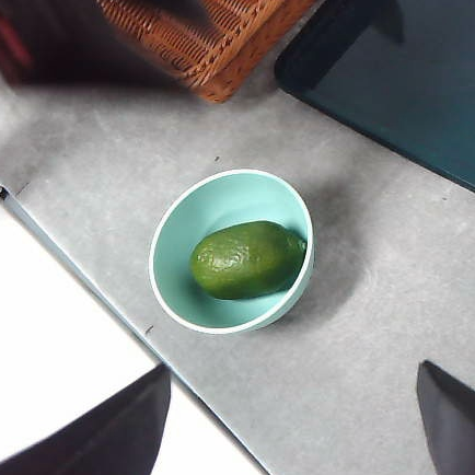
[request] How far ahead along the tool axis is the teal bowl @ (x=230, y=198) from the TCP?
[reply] approx. 26.5 cm
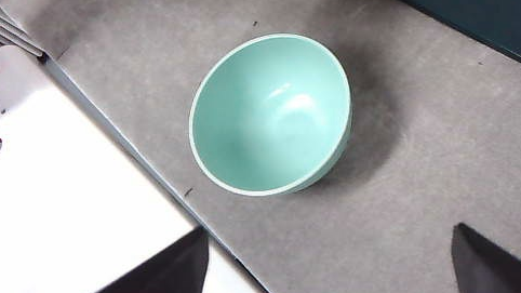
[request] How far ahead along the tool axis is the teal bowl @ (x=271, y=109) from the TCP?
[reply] approx. 26.5 cm
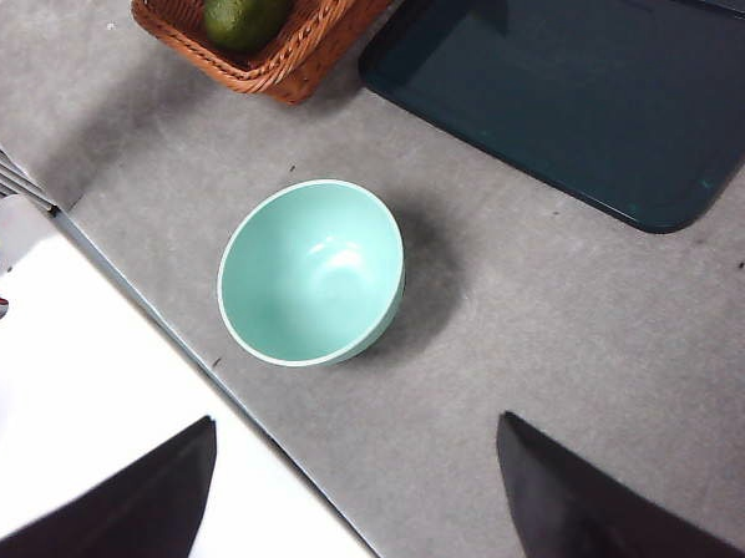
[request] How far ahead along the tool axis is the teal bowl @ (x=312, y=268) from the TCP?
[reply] approx. 26.9 cm
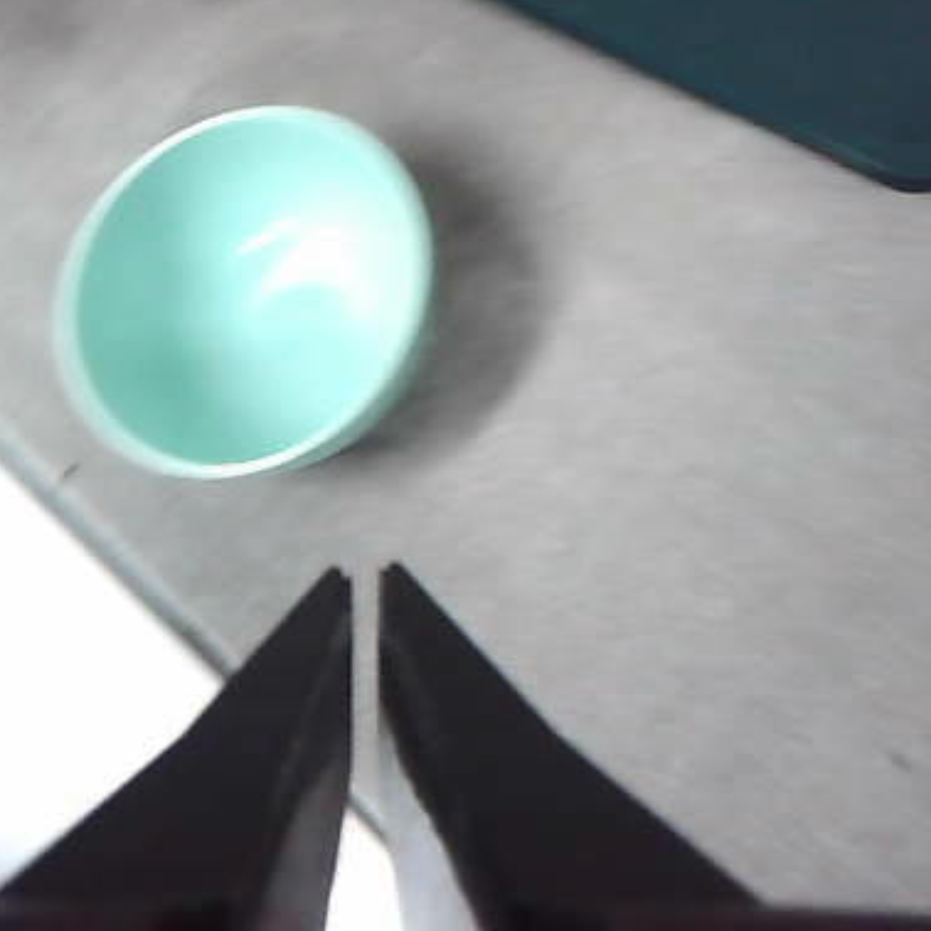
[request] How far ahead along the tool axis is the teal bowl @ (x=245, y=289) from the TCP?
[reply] approx. 26.8 cm
